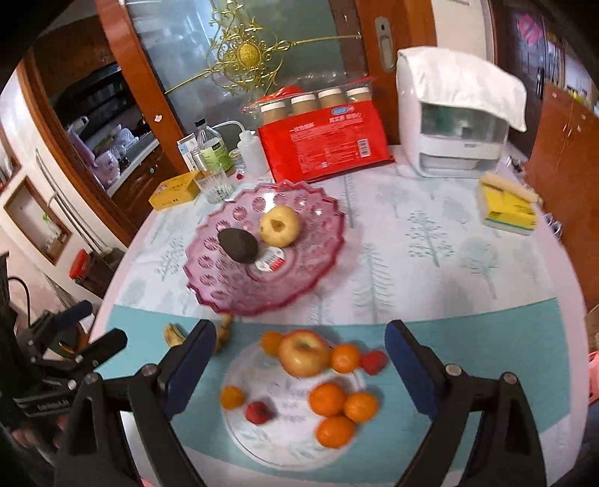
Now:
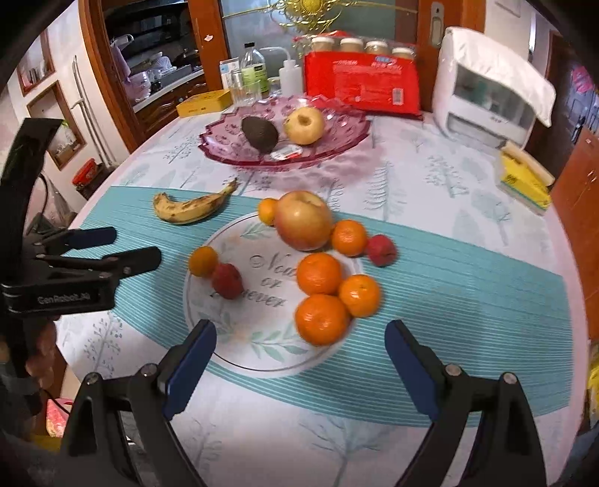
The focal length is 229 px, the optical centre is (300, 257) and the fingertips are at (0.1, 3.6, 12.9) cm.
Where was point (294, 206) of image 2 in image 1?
[294, 354]
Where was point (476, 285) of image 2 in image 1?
[466, 357]
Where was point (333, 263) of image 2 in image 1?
[336, 389]
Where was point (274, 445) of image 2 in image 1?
out of view
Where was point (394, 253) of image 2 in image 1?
[387, 359]
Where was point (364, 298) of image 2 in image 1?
[364, 411]
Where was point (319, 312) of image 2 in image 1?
[332, 429]
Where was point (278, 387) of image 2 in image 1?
[314, 474]
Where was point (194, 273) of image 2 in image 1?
[227, 408]
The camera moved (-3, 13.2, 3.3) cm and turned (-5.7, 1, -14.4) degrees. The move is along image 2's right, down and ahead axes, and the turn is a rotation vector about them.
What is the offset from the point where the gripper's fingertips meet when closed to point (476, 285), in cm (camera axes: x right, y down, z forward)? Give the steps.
Same point in image 1: (466, 357)
Lens distortion: too large to triangulate
Estimated depth ≈ 21.6 cm
Right of the camera ≈ 21.4 cm
Down from the camera ≈ 3.4 cm
Offset = (right, down, depth) - fingertips = (21.4, 3.4, 21.6) - (0.1, 3.6, 12.9) = (21.3, -0.2, 8.7) cm
Would closing now pinch that exact spot? no
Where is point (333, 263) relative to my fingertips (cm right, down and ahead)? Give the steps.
Same point in image 1: (336, 389)
Lens distortion: too large to triangulate
Estimated depth ≈ 20.8 cm
Right of the camera = (x - centre x) * depth / focal length = (333 - 300) * 20.8 / 229 = 3.0 cm
Down from the camera = (y - centre y) * depth / focal length = (263 - 257) * 20.8 / 229 = 0.5 cm
Offset = (right, down, depth) - fingertips = (3.0, 0.5, 20.8) - (0.1, 3.6, 12.9) = (2.9, -3.1, 7.9) cm
Would closing now pinch that exact spot? no
